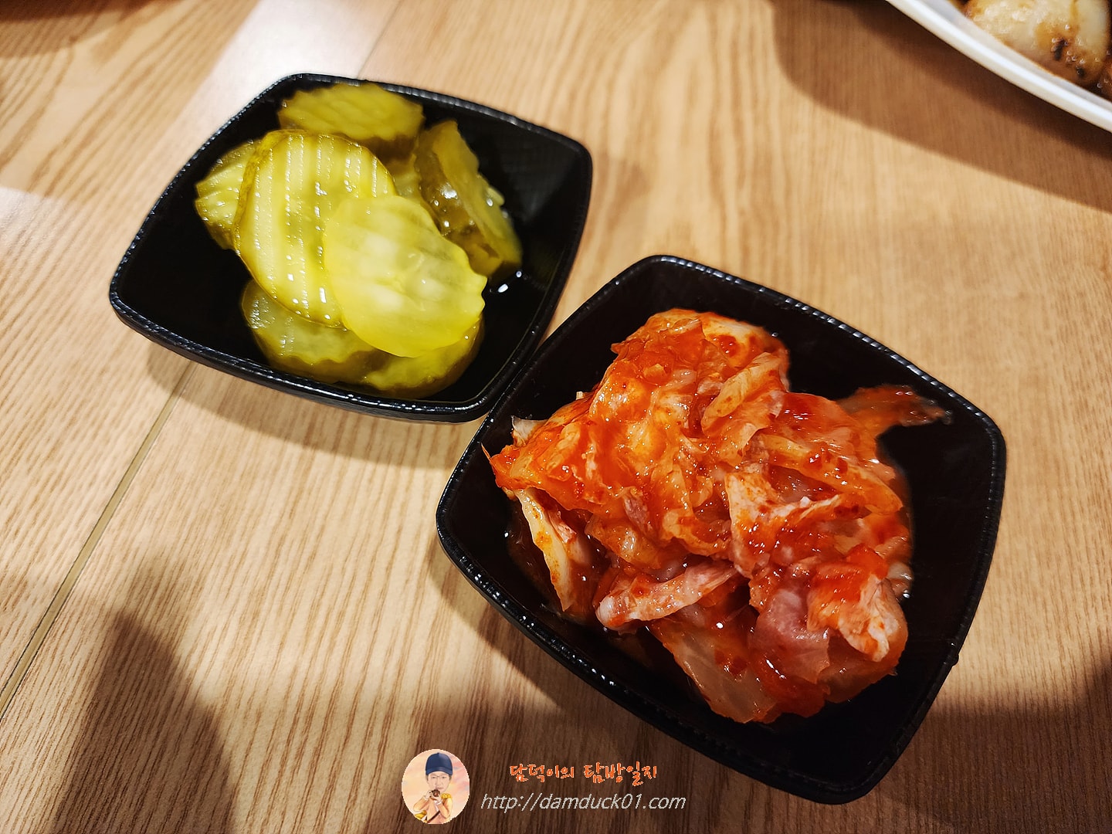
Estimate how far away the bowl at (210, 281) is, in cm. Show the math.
Endpoints: (172, 178), (557, 306)
Actual size ≈ 10.8 cm
Size in pixels = √((557 − 172)² + (306 − 178)²) = 406 px
Focal length ≈ 740 px
Depth = focal length × actual size ÷ size in pixels = 740 × 10.8 ÷ 406 = 19.7 cm
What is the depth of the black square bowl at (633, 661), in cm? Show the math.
Endpoints: (510, 387), (958, 655)
Actual size ≈ 11.8 cm
Size in pixels = √((958 − 510)² + (655 − 387)²) = 522 px
Depth = focal length × actual size ÷ size in pixels = 740 × 11.8 ÷ 522 = 16.7 cm
